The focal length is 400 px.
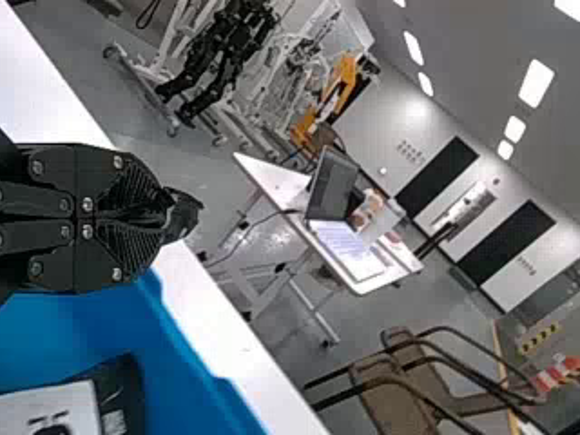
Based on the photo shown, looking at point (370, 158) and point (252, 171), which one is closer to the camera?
point (252, 171)

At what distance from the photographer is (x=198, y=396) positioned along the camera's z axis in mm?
278

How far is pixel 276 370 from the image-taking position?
18.24 inches

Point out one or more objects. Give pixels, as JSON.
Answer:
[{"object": "held packet", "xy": [185, 216]}]

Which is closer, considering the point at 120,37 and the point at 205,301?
the point at 205,301

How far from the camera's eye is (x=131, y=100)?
3058 mm

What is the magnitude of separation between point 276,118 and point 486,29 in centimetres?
282.8

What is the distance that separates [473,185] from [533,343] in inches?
124.23

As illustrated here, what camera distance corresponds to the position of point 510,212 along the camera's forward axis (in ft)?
26.394

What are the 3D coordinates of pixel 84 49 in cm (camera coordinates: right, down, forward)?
(-169.1, -137.9, 319.6)

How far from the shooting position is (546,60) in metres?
4.017

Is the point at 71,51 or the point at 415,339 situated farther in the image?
the point at 71,51

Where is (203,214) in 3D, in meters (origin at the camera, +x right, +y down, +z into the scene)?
(-0.544, -0.017, 2.484)

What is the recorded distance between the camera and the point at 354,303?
123.59 inches

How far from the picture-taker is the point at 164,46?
11.610 feet

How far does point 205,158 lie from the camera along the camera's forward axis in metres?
3.232

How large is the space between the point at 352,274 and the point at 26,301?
2.934 feet

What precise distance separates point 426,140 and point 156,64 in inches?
241.90
